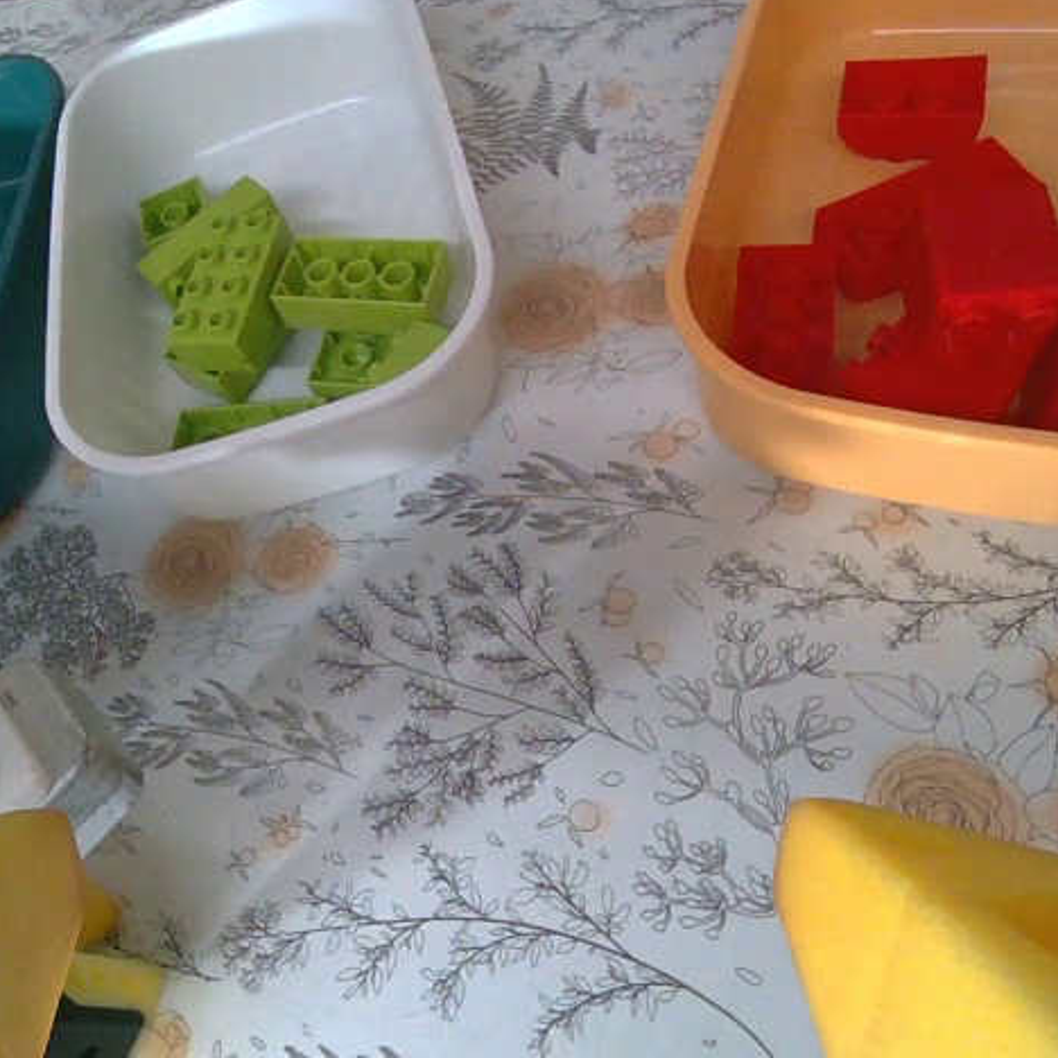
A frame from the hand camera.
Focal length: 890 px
(1) Could you tell me how long the lime green studded plastic brick at pixel (337, 283) is in the real world? Roughly is fine. Reply in plain English.
Solution: It's 7 cm long.
(2) Estimate the camera's range to the lime green studded plastic brick at pixel (337, 283). Roughly is fine. Reply in plain English.
Solution: Estimated at 34 cm.
